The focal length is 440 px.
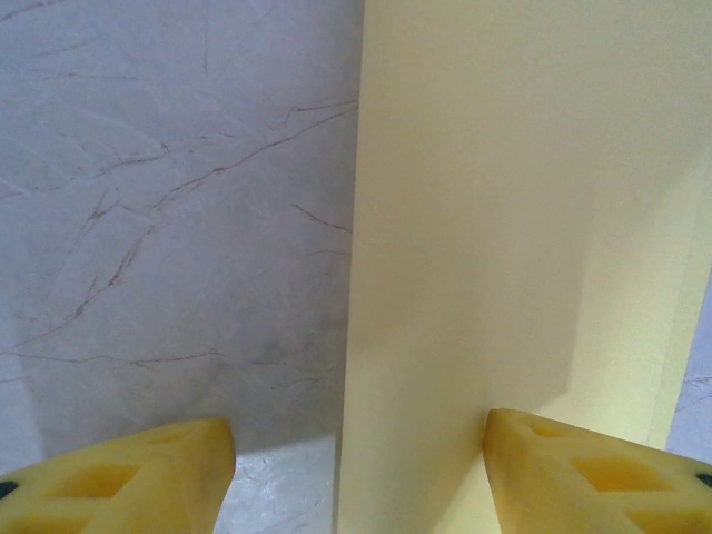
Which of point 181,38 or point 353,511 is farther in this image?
point 353,511

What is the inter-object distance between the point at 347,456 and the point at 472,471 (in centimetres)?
3.1

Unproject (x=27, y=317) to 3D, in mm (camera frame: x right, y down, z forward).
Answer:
(-59, 9, 79)

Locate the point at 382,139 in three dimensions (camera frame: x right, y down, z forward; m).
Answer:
(0.006, -0.024, 0.082)

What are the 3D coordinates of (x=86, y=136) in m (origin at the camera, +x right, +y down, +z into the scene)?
(-0.045, -0.023, 0.074)

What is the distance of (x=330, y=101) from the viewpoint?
80mm

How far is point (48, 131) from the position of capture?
0.072 m

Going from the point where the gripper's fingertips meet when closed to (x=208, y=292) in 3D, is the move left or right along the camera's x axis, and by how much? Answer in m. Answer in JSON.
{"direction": "left", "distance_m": 0.028}

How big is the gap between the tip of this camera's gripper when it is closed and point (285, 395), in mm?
17

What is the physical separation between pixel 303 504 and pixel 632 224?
3.88 inches

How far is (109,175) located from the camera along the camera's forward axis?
7.6 cm

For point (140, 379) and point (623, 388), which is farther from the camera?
point (623, 388)

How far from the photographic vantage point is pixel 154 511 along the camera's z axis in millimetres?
63

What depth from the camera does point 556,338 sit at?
10.0 centimetres

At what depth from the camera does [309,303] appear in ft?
0.291

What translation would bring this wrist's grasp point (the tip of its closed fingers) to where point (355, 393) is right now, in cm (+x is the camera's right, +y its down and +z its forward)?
(0.0, -0.8, 0.1)

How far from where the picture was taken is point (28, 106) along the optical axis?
71 mm

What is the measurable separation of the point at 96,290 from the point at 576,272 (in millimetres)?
99

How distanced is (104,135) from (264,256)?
34 millimetres

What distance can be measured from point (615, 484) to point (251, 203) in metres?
0.079

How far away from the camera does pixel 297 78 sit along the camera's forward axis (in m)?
0.078

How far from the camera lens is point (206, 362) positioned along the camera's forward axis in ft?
0.287

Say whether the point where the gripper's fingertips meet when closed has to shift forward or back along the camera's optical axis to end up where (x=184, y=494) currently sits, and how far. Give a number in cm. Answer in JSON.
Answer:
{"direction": "back", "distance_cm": 1.9}

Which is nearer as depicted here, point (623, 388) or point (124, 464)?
point (124, 464)
